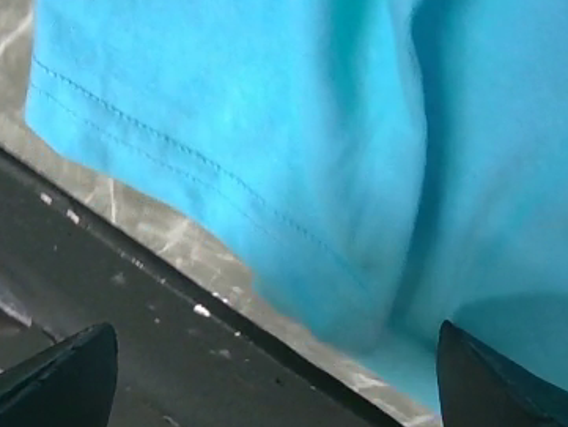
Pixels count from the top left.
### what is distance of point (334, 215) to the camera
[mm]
around 143 millimeters

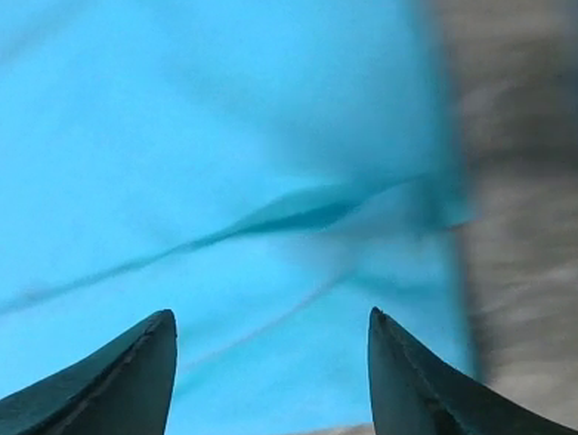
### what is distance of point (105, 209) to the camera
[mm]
around 223 millimeters

